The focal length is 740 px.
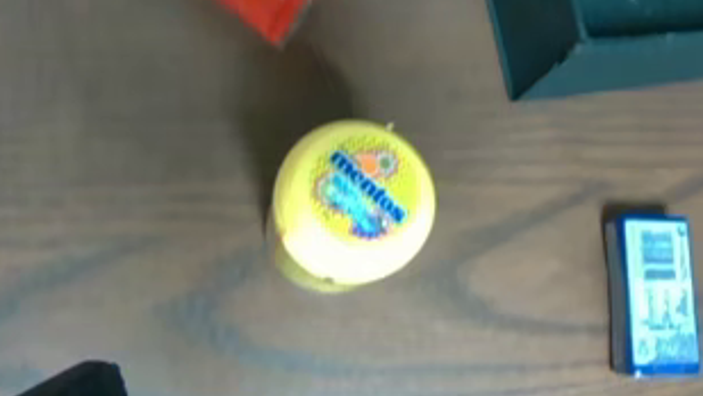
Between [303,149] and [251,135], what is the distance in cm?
9.4

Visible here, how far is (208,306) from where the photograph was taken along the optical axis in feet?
1.09

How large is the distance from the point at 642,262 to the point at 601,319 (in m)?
0.04

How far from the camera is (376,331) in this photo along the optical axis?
1.122 feet

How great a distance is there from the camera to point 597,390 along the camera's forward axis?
35.1cm

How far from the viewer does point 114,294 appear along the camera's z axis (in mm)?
329

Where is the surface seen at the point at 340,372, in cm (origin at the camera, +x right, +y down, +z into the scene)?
(-0.3, 7.6, 33.6)

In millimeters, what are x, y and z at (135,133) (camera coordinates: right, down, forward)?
(-93, -29, 342)

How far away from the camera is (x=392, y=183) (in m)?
0.26

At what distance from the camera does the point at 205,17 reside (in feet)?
1.17

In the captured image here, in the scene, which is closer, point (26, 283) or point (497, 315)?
point (26, 283)

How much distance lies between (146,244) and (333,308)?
8.4 centimetres

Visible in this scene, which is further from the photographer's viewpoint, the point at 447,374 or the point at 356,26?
the point at 356,26

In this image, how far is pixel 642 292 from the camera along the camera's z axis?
0.34 m

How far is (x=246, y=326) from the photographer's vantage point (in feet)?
1.10

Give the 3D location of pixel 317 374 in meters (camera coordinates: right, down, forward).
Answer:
(-0.013, 0.076, 0.335)

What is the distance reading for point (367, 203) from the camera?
25.6 centimetres

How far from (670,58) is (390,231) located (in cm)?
17.6

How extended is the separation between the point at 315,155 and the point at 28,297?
14.5 cm

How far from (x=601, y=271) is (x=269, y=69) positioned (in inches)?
7.54
